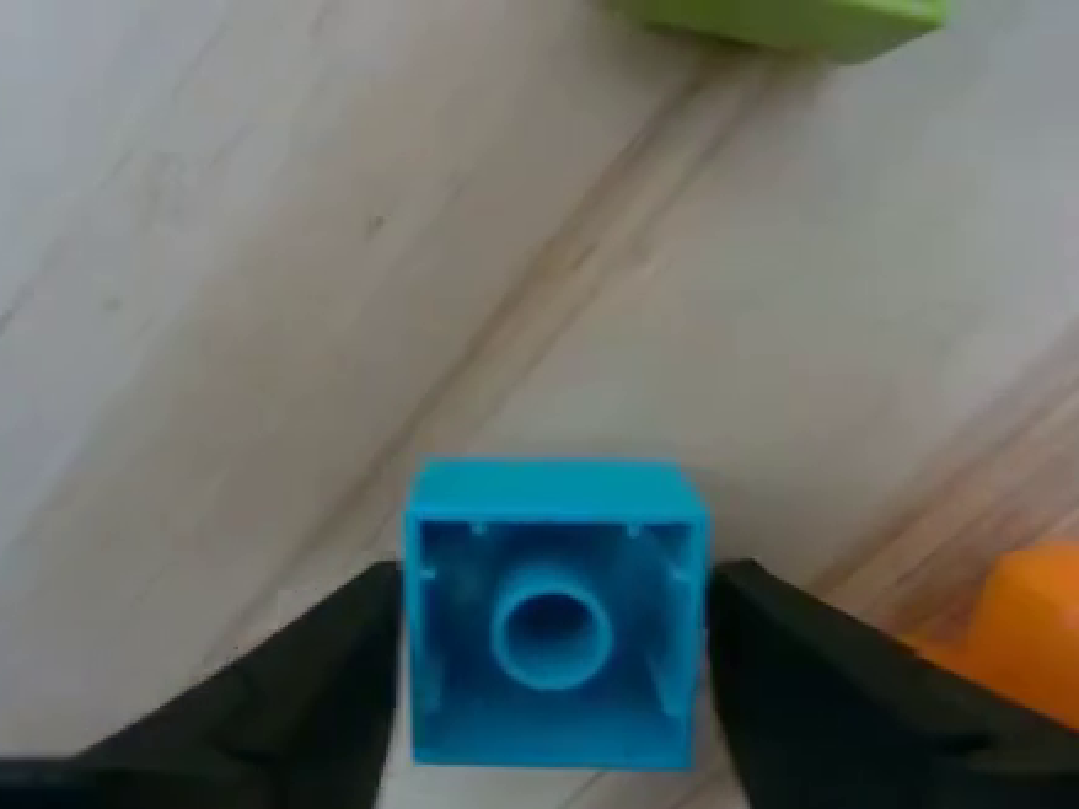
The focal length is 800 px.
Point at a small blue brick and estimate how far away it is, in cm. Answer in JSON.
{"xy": [554, 544], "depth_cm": 9.4}
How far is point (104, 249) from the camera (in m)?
0.101
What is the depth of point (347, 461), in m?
0.107
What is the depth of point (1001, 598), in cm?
9.6
